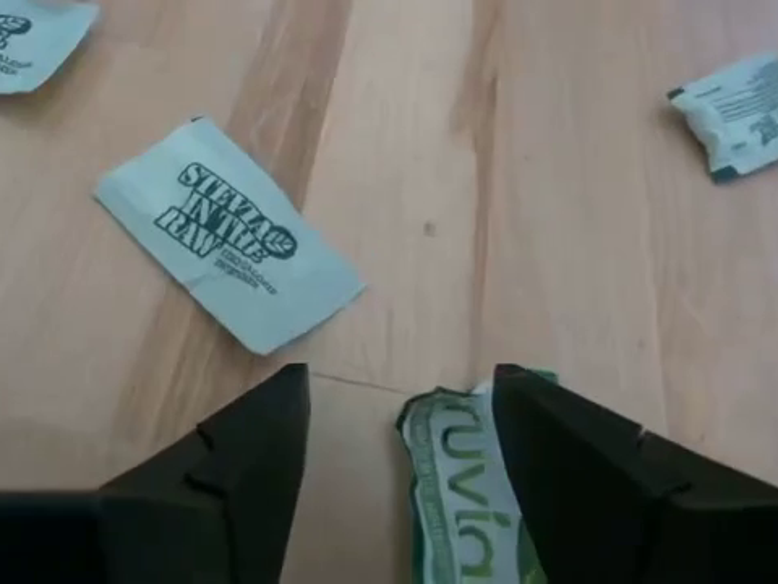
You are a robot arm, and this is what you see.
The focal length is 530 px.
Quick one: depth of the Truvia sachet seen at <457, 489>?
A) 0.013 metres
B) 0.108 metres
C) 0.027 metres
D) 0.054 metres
B
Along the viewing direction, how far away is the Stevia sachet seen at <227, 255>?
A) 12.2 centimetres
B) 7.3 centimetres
A
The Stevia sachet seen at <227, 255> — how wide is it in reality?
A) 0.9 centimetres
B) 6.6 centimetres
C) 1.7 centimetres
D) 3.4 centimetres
D
